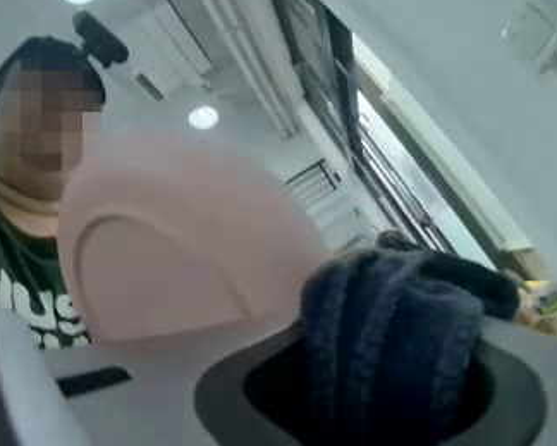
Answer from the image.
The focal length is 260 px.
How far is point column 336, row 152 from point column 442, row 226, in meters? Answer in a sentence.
A string stretched from point column 336, row 152 to point column 442, row 226 would measure 2.585 m.

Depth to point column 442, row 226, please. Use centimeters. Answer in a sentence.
Measured from the camera, point column 442, row 226 is 173.3 cm away.

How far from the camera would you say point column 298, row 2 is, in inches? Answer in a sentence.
Along the camera's viewing axis, point column 298, row 2 is 74.2 in out.

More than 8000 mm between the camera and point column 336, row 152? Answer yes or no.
no

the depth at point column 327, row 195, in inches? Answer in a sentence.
Measured from the camera, point column 327, row 195 is 182.8 in away.

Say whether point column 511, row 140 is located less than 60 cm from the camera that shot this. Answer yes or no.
yes

